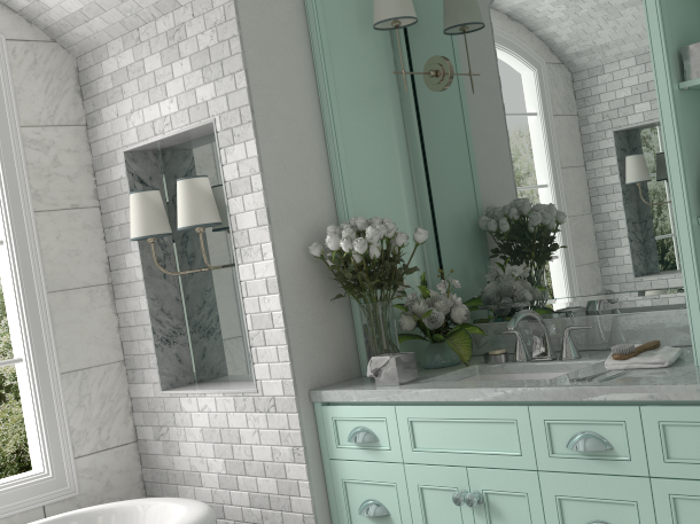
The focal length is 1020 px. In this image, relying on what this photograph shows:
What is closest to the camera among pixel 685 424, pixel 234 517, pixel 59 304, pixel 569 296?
pixel 685 424

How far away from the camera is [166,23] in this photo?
13.9 ft

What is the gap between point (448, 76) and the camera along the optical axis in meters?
4.20

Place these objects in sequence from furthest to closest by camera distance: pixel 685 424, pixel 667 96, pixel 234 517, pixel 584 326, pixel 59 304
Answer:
pixel 59 304, pixel 234 517, pixel 584 326, pixel 667 96, pixel 685 424

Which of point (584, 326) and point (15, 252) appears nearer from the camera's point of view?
point (584, 326)

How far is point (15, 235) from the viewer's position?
451 centimetres

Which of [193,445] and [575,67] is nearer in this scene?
[575,67]

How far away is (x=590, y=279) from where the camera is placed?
383cm

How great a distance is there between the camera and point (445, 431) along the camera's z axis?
11.5 ft

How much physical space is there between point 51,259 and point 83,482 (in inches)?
39.8

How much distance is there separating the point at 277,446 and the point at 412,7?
184 cm

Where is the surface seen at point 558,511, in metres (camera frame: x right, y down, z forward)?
(0.66, 0.79, 3.17)

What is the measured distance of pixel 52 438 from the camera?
14.9 ft

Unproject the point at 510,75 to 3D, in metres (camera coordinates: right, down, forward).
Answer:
(0.63, -0.74, 4.00)

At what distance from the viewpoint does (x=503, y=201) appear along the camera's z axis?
4.09m

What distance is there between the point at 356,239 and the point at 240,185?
551 mm

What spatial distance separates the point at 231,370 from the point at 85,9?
5.51 feet

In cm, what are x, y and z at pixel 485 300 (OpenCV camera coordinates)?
(57, 16, 421)

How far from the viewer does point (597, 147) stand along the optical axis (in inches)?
148

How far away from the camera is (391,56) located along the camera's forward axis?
441 cm

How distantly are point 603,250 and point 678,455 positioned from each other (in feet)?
3.62

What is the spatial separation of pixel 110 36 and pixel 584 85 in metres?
2.11

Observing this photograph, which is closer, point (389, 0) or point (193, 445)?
point (389, 0)
